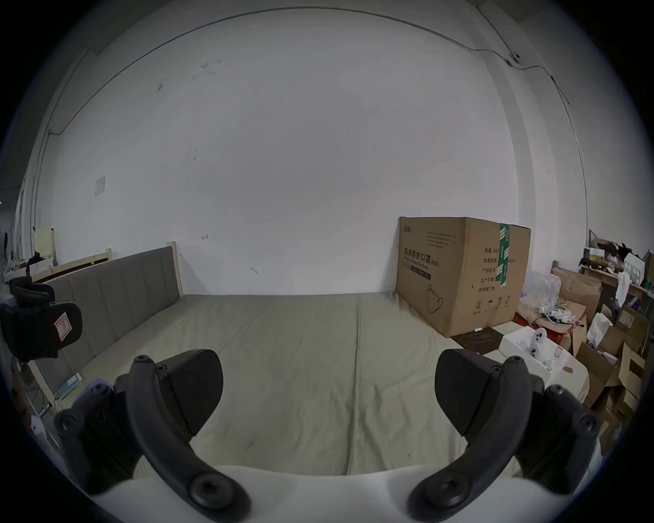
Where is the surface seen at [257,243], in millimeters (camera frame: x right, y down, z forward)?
(-422, -110, 1130)

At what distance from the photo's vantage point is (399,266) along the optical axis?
120.3 cm

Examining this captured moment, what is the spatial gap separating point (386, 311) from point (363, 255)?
15.59 inches

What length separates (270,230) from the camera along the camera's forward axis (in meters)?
1.12

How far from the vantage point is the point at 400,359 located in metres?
0.57

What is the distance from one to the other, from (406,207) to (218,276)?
130.7 centimetres

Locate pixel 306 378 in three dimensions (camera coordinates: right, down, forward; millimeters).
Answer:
(-60, 347, 506)

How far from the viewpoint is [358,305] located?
1.04 m

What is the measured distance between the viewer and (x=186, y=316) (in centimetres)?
81.9

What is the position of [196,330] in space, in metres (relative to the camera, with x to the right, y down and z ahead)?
(-0.591, 0.308, 0.711)

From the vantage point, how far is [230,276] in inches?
45.38

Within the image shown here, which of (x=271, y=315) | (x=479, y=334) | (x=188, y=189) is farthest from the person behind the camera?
(x=188, y=189)

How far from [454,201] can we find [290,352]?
54.90 inches

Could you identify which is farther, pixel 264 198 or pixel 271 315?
pixel 264 198

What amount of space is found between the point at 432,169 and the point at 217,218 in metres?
1.45

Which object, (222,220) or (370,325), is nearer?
(370,325)

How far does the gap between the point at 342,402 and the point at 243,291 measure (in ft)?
3.20

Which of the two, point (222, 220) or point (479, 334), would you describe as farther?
point (222, 220)

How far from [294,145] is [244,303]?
98.5cm

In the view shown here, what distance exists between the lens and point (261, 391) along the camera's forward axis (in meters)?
0.44

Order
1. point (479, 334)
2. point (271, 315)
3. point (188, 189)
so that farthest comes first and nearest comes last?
point (188, 189) → point (271, 315) → point (479, 334)

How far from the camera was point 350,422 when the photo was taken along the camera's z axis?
13.82 inches

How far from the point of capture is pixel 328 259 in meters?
1.19
